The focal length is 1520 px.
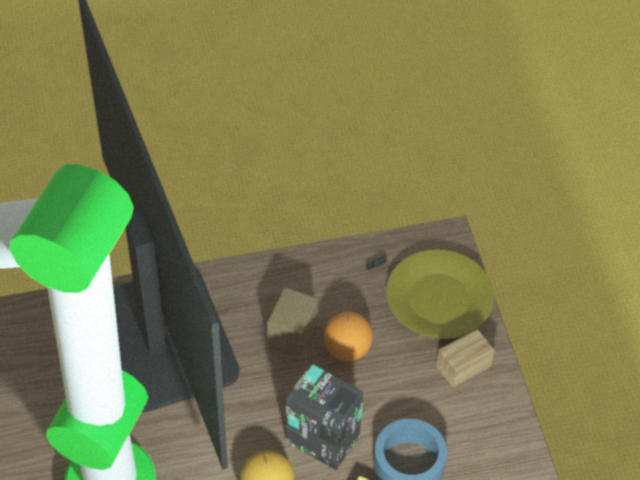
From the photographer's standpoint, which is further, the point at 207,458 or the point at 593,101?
the point at 593,101

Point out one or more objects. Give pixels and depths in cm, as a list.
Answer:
- box (323,416): 202.0 cm
- block (465,358): 216.7 cm

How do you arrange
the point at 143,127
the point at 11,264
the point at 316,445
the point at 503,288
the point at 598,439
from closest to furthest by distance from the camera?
1. the point at 11,264
2. the point at 316,445
3. the point at 598,439
4. the point at 503,288
5. the point at 143,127

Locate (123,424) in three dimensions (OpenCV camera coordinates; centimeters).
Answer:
(-24.6, 23.1, 190.1)

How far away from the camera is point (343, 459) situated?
2.119 m

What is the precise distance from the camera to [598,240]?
10.641 feet

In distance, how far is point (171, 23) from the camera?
360.0 cm

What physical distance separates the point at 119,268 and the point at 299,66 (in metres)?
0.687

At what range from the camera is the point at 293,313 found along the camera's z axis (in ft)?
7.200

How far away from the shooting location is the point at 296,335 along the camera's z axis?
7.163ft

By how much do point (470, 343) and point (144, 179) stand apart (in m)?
0.560

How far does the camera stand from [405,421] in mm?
2105

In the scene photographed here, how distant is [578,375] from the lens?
3.044 metres

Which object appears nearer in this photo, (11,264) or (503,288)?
(11,264)

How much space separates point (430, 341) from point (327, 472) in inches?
10.43

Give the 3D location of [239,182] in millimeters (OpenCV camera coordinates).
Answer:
(-176, -126, 3320)

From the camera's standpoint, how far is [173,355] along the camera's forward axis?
2207 millimetres

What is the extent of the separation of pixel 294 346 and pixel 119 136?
1.354ft
